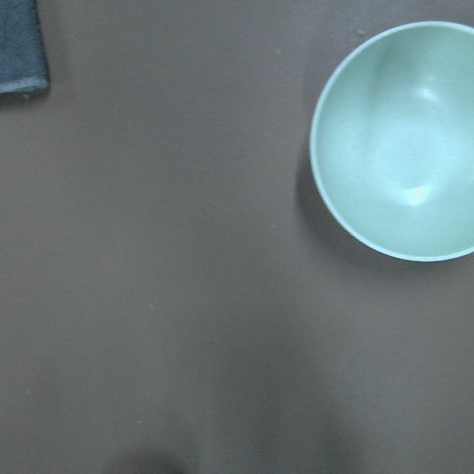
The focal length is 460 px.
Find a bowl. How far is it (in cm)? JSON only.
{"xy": [431, 135], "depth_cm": 29.7}
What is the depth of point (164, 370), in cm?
34.4
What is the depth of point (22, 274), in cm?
33.8
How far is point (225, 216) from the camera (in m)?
0.325
